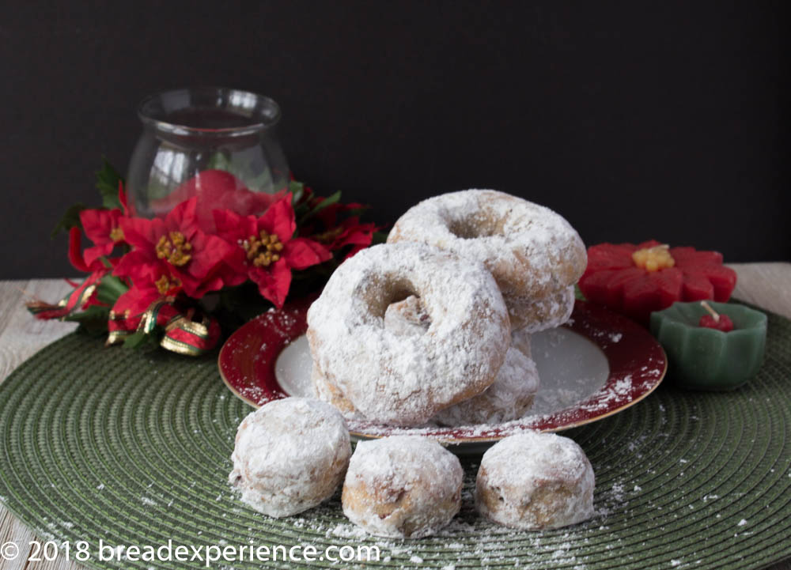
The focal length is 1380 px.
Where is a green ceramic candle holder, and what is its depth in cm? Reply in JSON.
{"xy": [710, 345], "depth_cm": 60.0}
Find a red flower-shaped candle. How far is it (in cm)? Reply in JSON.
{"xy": [653, 277], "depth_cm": 66.6}
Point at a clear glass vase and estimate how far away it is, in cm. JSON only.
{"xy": [207, 153], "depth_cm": 67.4}
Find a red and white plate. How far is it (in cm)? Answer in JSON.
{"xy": [561, 356], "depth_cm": 61.4}
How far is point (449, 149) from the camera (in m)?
0.773
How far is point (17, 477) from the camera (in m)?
0.541
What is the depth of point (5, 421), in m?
0.585
